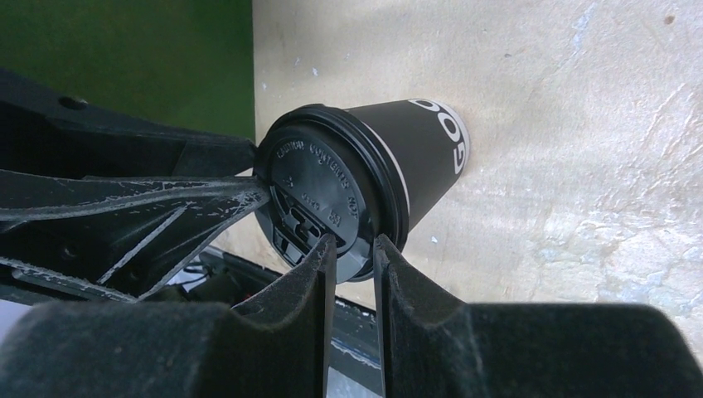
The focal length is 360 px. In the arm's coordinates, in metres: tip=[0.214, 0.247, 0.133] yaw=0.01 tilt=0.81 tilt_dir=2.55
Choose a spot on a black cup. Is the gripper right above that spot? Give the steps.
Black cup: at (360, 166)
Spot straight below the gripper: (357, 239)
Offset right in the picture ≈ -0.005 m
Offset up in the picture ≈ 0.029 m
Picture right, in the arm's axes = (cos(yaw), sin(yaw)) = (cos(0.01), sin(0.01)) = (1.000, 0.010)
Picture up, in the arm's axes = (-sin(yaw), cos(yaw)) = (-0.010, 1.000)
Move = offset right · picture right + offset up · picture up = -0.005 · (1.000, 0.010) + 0.029 · (-0.010, 1.000) = (-0.005, 0.029) m
Goal = tip + move = (0.214, 0.247) + (-0.005, 0.029) = (0.209, 0.276) m
Length of the move = √((-0.005)² + 0.029²) = 0.029 m
Lined up (within 0.02 m)? 0.029 ≥ 0.02, so no
